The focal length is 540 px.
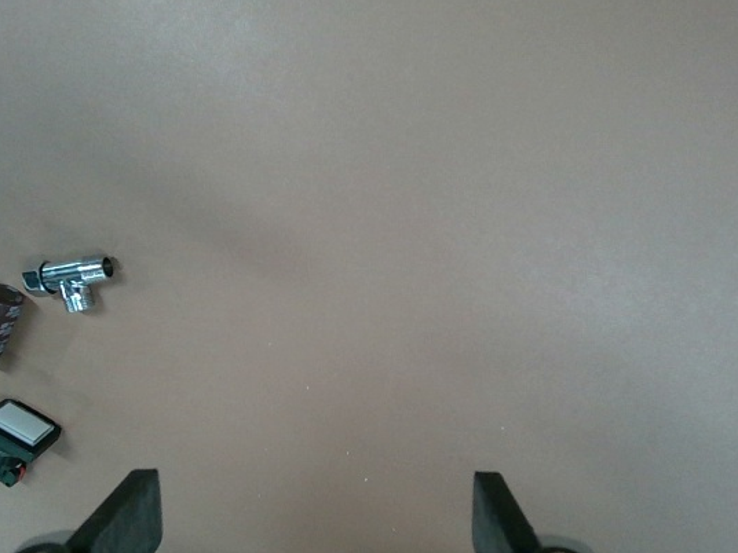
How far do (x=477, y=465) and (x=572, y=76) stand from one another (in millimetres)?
277

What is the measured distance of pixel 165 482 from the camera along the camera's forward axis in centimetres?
40.7

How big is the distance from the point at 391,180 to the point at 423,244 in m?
0.05

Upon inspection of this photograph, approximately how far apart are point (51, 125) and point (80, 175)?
0.04m

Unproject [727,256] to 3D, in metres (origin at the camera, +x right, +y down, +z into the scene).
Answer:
(0.239, -0.013, 0.363)

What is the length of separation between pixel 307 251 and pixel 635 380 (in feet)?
0.82

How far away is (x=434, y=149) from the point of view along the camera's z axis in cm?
36.0

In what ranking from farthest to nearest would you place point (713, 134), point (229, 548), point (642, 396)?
point (229, 548) > point (642, 396) > point (713, 134)

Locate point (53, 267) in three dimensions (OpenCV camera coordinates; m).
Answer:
(-0.220, -0.006, 0.363)

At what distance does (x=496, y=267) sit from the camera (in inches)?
14.59

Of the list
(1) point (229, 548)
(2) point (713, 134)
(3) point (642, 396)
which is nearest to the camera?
(2) point (713, 134)

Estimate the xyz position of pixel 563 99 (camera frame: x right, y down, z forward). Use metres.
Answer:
(0.125, -0.114, 0.352)

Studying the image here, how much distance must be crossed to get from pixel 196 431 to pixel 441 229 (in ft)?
0.78

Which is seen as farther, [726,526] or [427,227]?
[726,526]

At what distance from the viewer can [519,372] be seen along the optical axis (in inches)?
15.02

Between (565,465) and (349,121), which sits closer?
(349,121)

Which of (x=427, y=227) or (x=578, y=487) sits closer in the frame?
(x=427, y=227)

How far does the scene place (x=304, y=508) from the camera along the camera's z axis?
40.5cm

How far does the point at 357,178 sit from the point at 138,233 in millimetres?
161

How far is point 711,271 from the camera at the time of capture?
365mm

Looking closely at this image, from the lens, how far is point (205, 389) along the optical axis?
393 millimetres

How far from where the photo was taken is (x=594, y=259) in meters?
0.37

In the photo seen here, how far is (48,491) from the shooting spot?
412 mm
